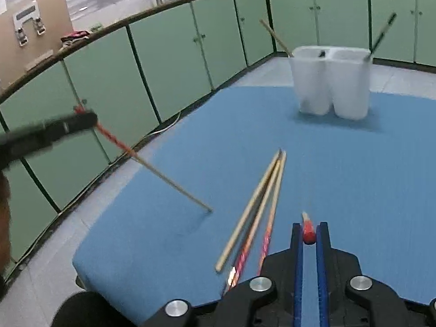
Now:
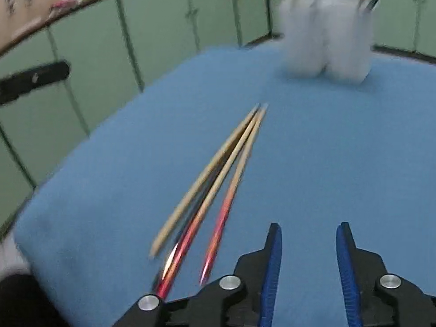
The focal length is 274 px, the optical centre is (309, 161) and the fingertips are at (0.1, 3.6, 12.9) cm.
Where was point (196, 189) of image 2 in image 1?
[243, 221]
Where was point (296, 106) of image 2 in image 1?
[311, 146]
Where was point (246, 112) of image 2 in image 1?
[271, 158]
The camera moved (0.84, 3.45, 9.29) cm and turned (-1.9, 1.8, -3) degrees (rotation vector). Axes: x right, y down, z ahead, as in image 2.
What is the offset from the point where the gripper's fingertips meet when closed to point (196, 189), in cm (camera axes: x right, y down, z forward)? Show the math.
In image 1: (243, 221)
Lens distortion: too large to triangulate
Depth: about 24.2 cm
Right of the camera: about -10.7 cm
Down from the camera: about 2.7 cm
Offset = (right, down, depth) - fingertips = (-10.7, 2.7, 24.2) - (0.1, 3.6, 12.9) = (-10.8, -0.9, 11.3) cm
Would closing now pinch that exact spot? no
